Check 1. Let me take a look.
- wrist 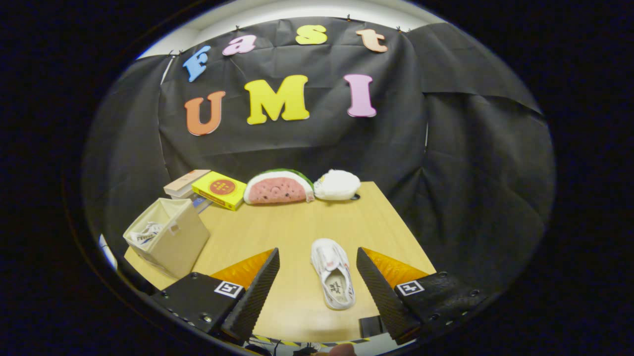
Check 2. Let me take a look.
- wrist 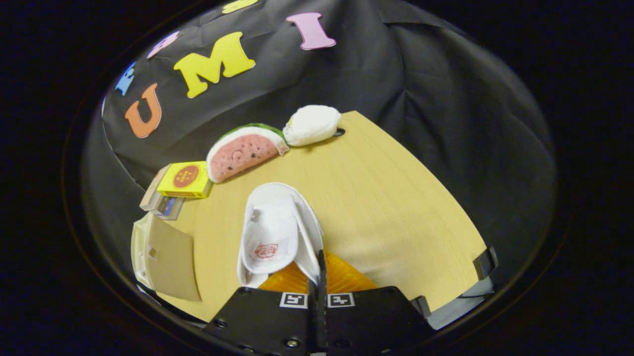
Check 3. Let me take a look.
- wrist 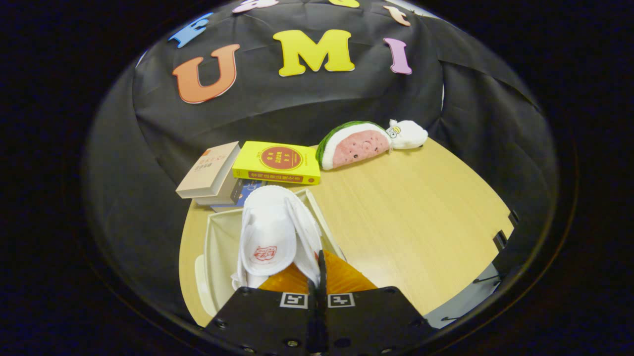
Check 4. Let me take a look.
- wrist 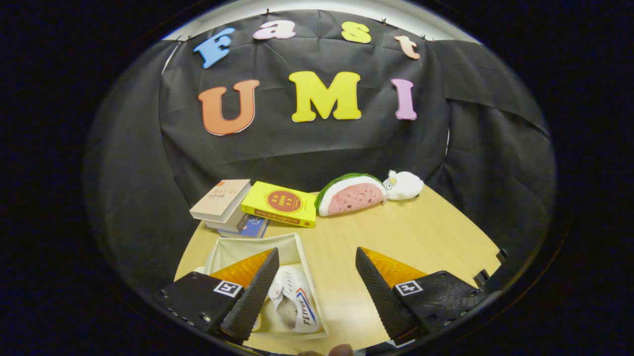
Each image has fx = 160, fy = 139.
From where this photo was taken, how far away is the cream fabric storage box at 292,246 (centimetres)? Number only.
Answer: 31.7
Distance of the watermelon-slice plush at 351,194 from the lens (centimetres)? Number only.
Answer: 57.5
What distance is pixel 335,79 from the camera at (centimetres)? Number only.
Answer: 64.0
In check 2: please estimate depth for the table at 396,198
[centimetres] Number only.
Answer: 32.6
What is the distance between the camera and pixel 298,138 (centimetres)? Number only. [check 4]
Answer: 74.7
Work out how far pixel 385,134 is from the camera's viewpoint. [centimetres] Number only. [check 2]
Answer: 49.4
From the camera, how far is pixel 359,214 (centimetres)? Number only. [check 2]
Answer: 31.9
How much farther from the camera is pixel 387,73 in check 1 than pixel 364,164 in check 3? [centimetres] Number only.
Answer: 11.2
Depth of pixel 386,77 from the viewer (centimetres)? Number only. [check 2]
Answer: 63.5
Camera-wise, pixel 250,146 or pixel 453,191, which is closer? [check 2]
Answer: pixel 250,146
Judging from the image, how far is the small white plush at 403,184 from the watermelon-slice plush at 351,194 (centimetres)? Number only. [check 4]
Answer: 25.0
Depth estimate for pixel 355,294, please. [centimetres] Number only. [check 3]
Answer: 6.2
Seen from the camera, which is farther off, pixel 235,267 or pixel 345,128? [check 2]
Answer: pixel 345,128
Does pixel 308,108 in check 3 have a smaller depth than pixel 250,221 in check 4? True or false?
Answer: false
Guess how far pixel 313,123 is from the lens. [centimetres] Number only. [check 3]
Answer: 70.7
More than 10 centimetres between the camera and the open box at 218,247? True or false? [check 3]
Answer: true
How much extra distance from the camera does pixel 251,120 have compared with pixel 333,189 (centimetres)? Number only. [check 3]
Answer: 12.6
